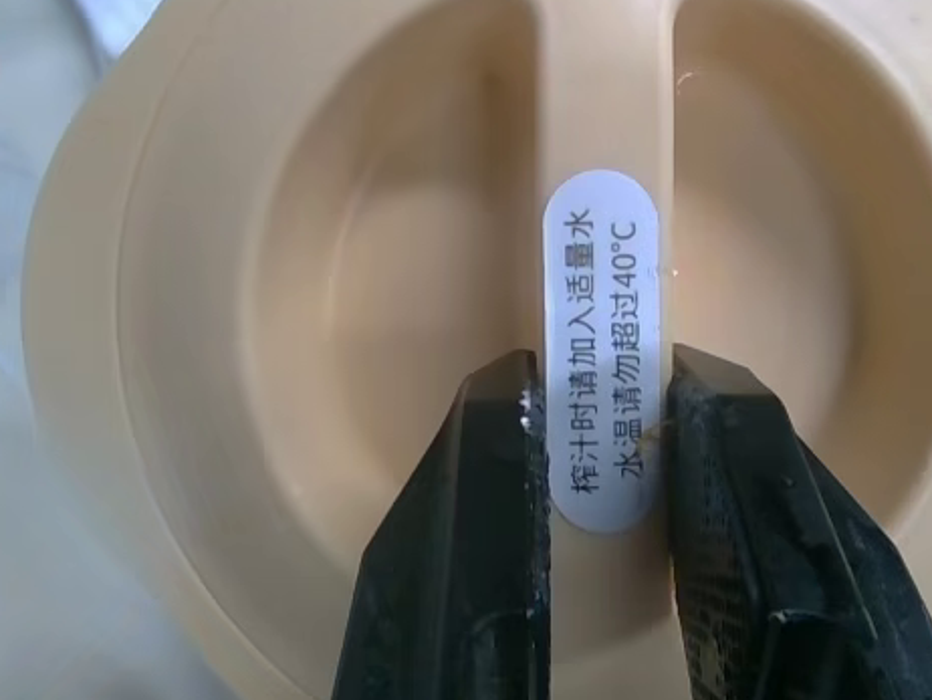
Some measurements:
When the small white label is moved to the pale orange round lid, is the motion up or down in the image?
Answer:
up
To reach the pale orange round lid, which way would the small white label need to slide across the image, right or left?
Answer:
right
